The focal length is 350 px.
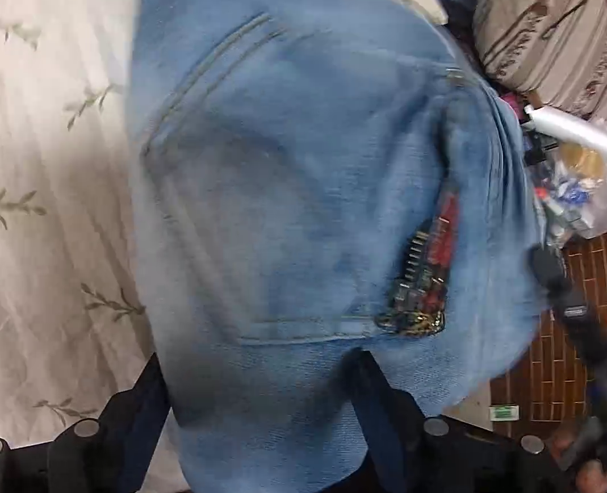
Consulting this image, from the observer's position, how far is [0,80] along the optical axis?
0.08 meters

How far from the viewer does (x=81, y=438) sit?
5.7 cm

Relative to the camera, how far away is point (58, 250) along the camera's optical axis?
0.10 meters

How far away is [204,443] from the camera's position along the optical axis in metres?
0.10

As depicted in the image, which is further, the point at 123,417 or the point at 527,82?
the point at 527,82

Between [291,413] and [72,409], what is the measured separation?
7.6 centimetres

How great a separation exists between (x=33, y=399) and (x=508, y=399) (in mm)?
1687

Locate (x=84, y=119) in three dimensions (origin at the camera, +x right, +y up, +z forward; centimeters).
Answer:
(-7.9, 4.9, 10.4)

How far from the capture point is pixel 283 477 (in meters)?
0.10

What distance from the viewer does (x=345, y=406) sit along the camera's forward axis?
11.0 centimetres

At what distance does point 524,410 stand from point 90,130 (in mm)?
1700

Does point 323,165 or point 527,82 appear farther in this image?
point 527,82

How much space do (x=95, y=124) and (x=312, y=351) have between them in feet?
0.37

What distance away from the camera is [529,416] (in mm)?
1166

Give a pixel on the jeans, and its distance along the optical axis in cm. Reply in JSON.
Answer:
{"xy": [295, 168], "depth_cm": 11.6}

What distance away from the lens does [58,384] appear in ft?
0.29

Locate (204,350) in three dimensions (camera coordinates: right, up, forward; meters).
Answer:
(-0.030, -0.032, 0.099)
